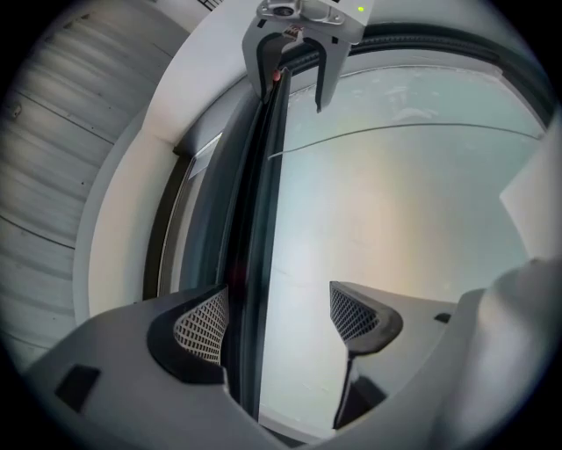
Prompt: How far away from the viewer does the bar at (255,220) sit in inches?
Response: about 4.6 inches

Prompt: how about the point at (256,219), is it farther than 9.7 inches from the camera
True or false?
Response: false

Prompt: Estimate the distance that separates the point at (269,340) and the bar at (255,220). (in inches)
Response: about 6.7 inches

